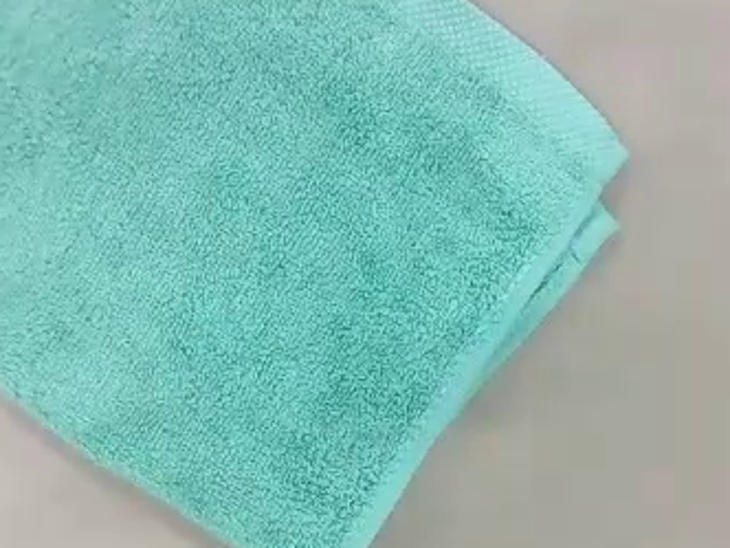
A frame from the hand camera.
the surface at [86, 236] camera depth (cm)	23.8
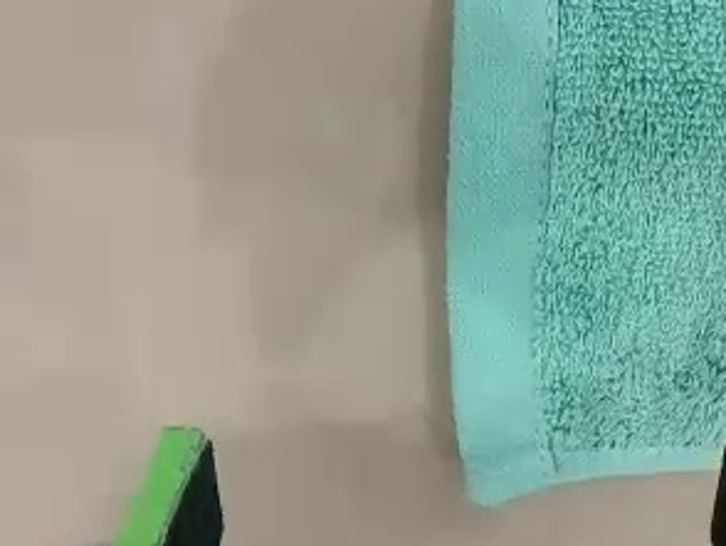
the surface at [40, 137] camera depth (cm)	15.7
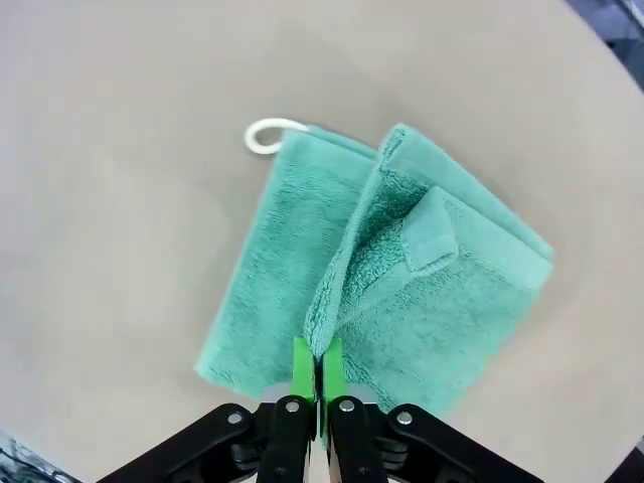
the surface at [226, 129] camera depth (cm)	19.2
